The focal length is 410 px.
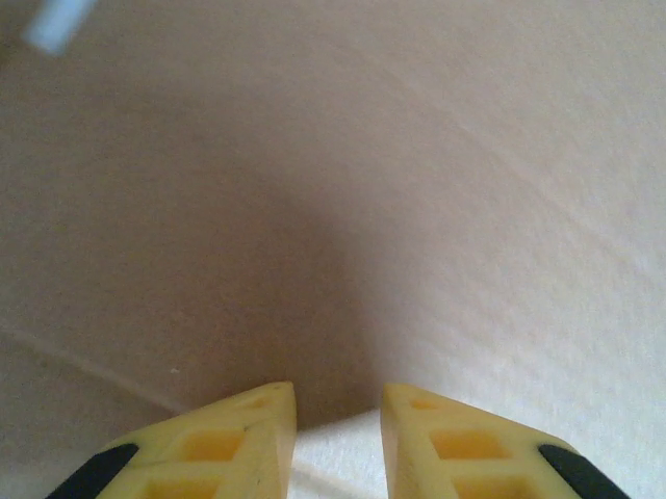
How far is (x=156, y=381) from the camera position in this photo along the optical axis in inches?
3.54

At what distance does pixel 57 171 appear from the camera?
8.2 centimetres

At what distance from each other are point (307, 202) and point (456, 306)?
1.84 inches

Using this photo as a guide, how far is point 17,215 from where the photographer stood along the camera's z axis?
0.266 ft

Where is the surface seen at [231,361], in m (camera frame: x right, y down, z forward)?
(-0.023, 0.025, 0.093)

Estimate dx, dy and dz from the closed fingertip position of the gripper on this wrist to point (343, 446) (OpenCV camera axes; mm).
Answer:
(2, 14, 8)

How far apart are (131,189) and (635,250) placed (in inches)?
5.27

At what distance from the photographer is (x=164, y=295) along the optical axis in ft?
0.29

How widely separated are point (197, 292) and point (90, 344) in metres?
0.02

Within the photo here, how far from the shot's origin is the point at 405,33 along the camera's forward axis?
9.6 centimetres

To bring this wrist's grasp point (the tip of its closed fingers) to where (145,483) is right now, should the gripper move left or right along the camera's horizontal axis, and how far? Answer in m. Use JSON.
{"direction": "left", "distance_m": 0.027}

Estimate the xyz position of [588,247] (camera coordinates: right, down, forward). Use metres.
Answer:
(0.072, -0.001, 0.114)

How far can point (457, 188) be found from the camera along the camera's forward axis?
10.3cm

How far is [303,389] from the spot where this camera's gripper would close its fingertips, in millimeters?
9

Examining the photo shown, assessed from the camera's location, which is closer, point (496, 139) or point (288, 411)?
point (288, 411)

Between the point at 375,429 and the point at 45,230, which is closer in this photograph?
the point at 45,230

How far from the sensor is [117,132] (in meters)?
0.08

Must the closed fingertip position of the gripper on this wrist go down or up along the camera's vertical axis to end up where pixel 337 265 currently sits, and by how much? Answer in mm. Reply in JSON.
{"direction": "up", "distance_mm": 31}

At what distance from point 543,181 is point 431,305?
4.5 cm

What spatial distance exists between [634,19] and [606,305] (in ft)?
0.26

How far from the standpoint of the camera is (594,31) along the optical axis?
0.355 feet

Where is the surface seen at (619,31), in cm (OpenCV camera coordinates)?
(7.8, -5.9, 11.0)

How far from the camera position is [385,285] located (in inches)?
3.96

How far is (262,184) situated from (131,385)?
0.05 meters
